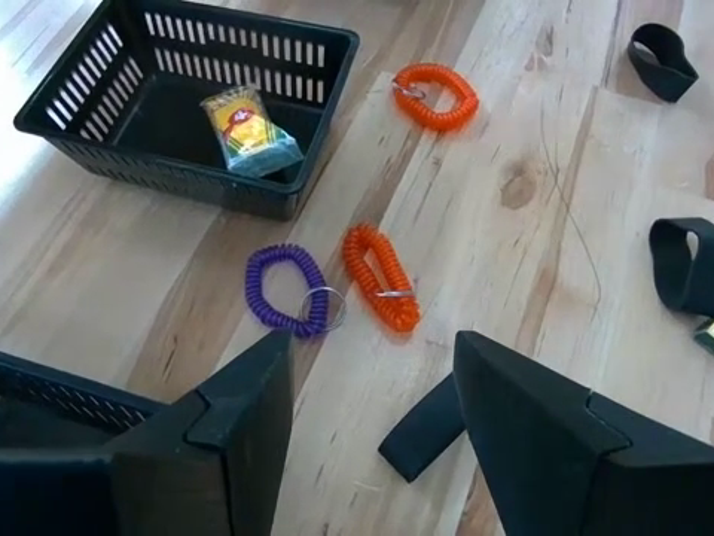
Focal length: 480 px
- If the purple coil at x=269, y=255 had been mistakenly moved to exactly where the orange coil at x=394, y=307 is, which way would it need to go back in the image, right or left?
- Left
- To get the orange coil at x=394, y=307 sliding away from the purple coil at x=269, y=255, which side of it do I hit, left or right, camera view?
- Left
